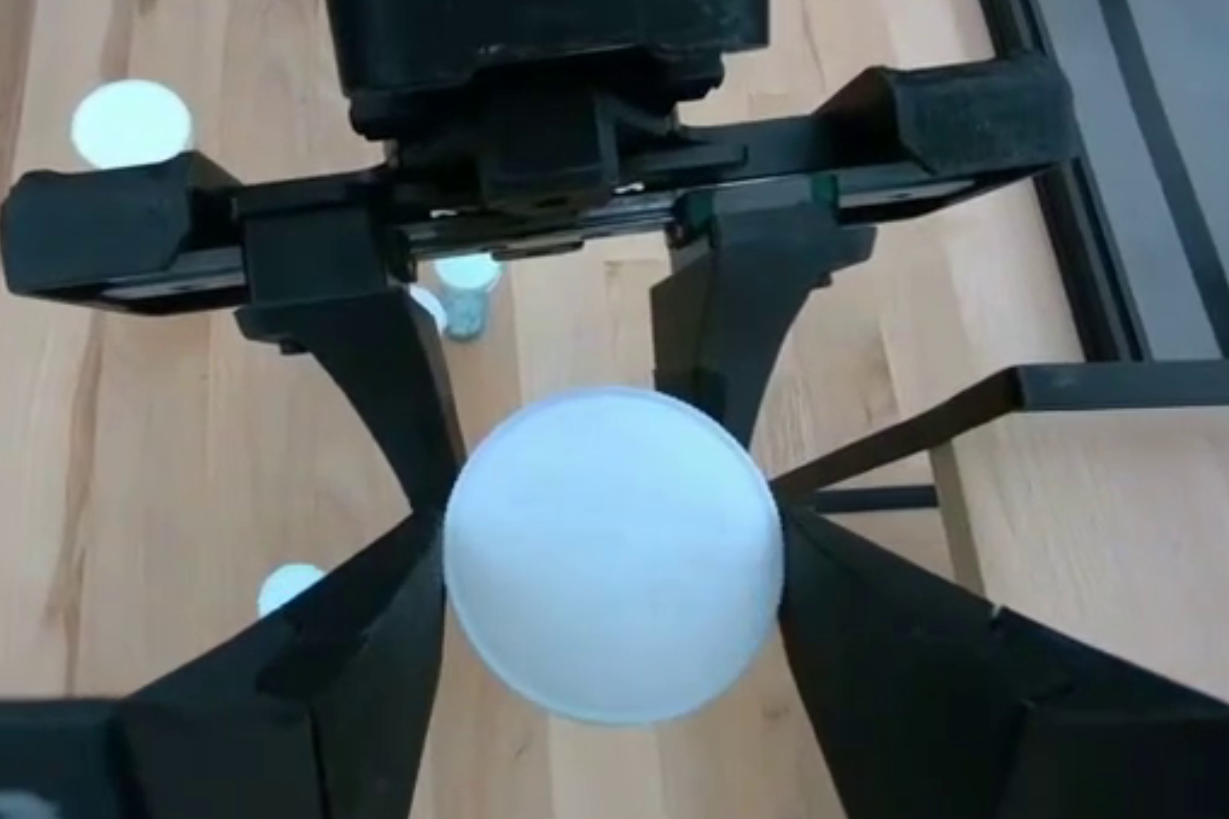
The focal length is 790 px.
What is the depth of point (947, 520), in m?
0.224
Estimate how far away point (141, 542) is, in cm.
32.5
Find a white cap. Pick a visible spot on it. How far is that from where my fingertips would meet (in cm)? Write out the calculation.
Where the fingertips would meet: pixel (606, 539), depth ≈ 10.9 cm
White cap: pixel (614, 535), depth ≈ 10.5 cm
Ahead = object depth - fingertip depth = 10.5 - 10.9 = -0.4 cm
Right of the fingertips ≈ 0.1 cm
Down from the fingertips ≈ -0.1 cm
Total distance = √(ahead² + right² + down²) = √((-0.4)² + 0.1² + (-0.1)²) = 0.4 cm
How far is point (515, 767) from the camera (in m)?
0.317
